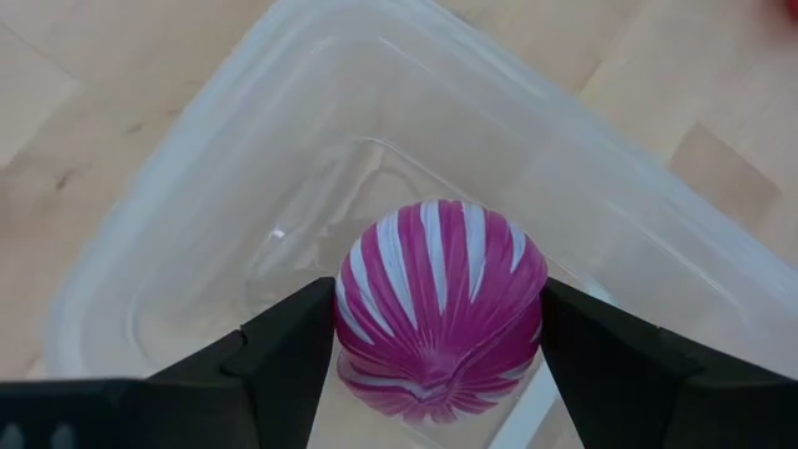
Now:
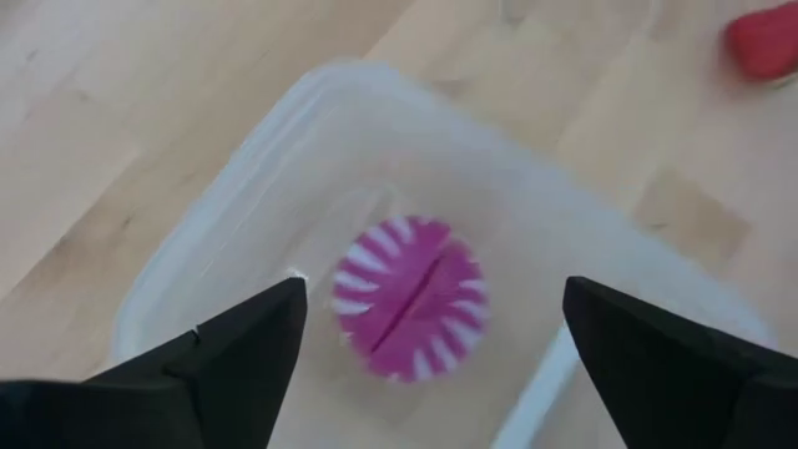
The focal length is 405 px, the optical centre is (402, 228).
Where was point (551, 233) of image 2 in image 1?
[572, 196]
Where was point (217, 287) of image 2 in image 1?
[185, 259]
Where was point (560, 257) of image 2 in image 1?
[580, 223]
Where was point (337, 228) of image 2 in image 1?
[327, 189]
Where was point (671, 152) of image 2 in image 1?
[705, 106]
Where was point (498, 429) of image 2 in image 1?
[507, 410]
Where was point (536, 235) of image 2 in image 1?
[555, 198]
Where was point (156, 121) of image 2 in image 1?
[92, 49]
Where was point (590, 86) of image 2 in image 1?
[622, 24]
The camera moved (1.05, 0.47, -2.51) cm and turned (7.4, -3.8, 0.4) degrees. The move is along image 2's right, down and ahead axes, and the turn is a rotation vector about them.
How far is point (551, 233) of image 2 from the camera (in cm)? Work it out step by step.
Same point in image 1: (572, 196)
Lens distortion: small
Without the rotation = (572, 196) rotated by (-7.4, 3.8, -0.4) degrees = (604, 247)
Parallax in x = 604 − 551 = 53 px
Pixels from centre = 604 − 402 = 202 px
Depth = (focal length × move right − pixels from centre × move ahead) ÷ parallax = (405 × 1.05 − 202 × (-2.51)) ÷ 53 = (425.25 − (-507.02)) ÷ 53 = 932.27 ÷ 53 = 17.6 cm
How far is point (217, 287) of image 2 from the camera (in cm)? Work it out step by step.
Same point in image 1: (185, 259)
Lens distortion: small
Without the rotation = (185, 259) rotated by (-7.4, 3.8, -0.4) degrees = (215, 312)
Parallax in y = 312 − 287 = 25 px
Pixels from centre = 312 − 228 = 84 px
Depth = (focal length × move down − pixels from centre × move ahead) ÷ parallax = (405 × 0.47 − 84 × (-2.51)) ÷ 25 = (190.35 − (-210.84)) ÷ 25 = 401.19 ÷ 25 = 16.0 cm
